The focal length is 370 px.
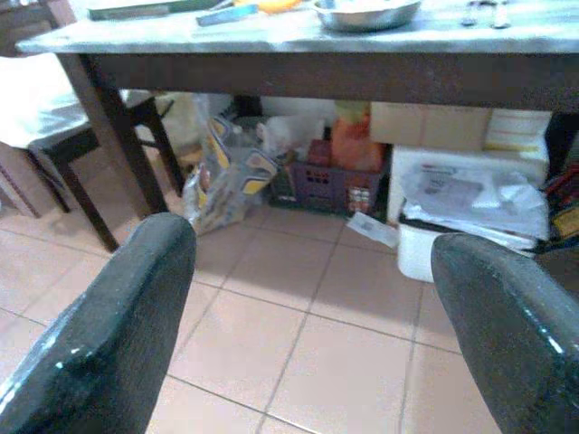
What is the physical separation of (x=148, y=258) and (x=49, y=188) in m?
1.60

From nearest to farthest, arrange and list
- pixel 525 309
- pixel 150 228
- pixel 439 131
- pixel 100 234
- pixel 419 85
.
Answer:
pixel 525 309 < pixel 150 228 < pixel 419 85 < pixel 439 131 < pixel 100 234

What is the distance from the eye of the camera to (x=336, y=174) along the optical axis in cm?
118.2

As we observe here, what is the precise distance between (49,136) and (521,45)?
1139mm

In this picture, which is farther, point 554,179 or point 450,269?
point 554,179

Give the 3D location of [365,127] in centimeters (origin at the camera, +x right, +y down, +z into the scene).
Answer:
(20.8, -25.3, 109.0)

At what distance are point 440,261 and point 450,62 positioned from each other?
46.8 cm

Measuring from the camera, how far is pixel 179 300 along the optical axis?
0.295 feet

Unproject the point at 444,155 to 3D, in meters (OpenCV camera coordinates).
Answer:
(0.403, -0.156, 0.999)

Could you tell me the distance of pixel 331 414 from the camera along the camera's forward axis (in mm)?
804

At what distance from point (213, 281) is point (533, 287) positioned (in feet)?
3.60

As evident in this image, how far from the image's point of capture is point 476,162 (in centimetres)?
97.1

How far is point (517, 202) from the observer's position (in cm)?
85.4

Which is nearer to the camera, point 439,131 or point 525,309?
point 525,309

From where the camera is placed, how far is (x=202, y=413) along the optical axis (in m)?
0.83

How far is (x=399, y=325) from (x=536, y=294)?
0.94m

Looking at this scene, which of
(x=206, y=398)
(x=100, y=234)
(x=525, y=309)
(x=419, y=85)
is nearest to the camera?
(x=525, y=309)

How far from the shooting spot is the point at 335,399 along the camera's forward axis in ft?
2.71

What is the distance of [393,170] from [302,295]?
44.6 centimetres

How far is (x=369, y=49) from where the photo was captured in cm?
47.9

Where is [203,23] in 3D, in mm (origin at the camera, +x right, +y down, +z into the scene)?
(-157, -322, 623)

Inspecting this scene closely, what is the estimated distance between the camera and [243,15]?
2.097 feet

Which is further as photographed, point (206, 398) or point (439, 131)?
point (439, 131)
